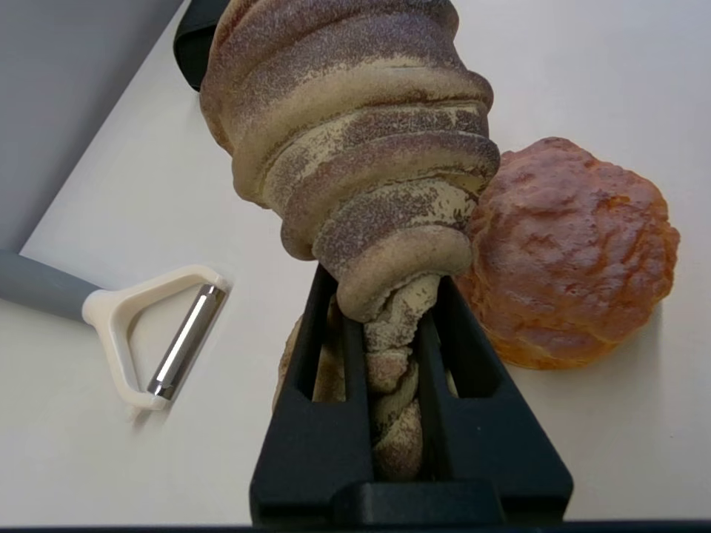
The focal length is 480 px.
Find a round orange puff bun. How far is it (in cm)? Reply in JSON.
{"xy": [569, 251], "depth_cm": 12.4}
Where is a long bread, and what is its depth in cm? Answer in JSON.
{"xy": [353, 148], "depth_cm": 8.2}
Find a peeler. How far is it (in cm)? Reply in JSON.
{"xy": [145, 334], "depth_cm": 22.1}
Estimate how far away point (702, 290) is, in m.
0.17
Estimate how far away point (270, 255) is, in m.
0.23
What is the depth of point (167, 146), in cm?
29.0
